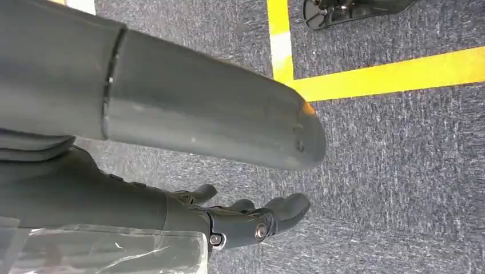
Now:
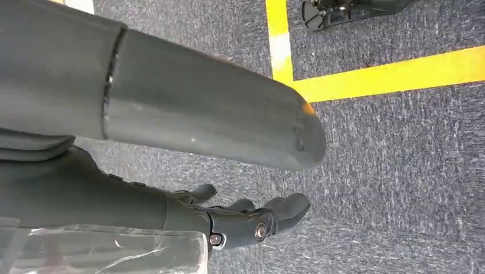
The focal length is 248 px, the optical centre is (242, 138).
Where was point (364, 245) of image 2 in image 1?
[362, 244]
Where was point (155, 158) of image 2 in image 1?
[155, 156]
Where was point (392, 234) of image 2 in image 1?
[390, 234]
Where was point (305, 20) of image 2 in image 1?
[306, 18]
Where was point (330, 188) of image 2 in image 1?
[329, 187]
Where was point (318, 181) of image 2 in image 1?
[317, 180]
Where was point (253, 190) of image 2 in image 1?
[252, 189]
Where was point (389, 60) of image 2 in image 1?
[390, 59]
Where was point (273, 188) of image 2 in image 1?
[272, 186]
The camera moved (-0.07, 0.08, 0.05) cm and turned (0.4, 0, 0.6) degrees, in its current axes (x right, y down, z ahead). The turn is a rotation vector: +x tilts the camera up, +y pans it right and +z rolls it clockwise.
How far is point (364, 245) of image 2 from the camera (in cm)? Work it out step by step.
Same point in image 1: (362, 244)
Lens distortion: small
Without the rotation = (362, 244) rotated by (-0.4, 0, -0.6) degrees = (363, 245)
Parallax in x = 363 − 364 = -1 px, too small to triangulate
Estimated depth ≈ 56.9 cm
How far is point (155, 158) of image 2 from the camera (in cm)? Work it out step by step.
Same point in image 1: (155, 156)
Lens distortion: small
Without the rotation = (155, 156) rotated by (-0.4, 0, -0.6) degrees = (155, 159)
Parallax in y = 159 − 158 = 1 px, too small to triangulate
Estimated depth ≈ 103.8 cm
